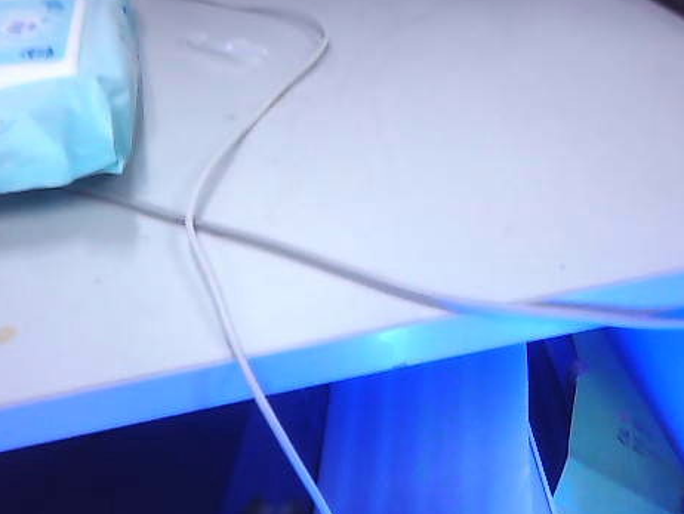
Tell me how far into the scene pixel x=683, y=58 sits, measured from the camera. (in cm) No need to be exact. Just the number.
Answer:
40
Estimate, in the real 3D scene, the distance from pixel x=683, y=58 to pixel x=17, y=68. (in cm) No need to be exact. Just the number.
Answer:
37
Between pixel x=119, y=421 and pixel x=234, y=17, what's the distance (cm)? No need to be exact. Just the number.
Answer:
33
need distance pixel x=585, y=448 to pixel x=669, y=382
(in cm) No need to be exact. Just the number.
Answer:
15
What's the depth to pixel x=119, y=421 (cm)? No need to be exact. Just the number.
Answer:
26
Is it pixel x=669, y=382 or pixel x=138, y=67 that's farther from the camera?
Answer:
pixel x=669, y=382
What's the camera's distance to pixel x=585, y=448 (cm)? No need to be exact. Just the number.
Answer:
84
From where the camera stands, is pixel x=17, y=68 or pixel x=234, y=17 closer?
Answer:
pixel x=17, y=68
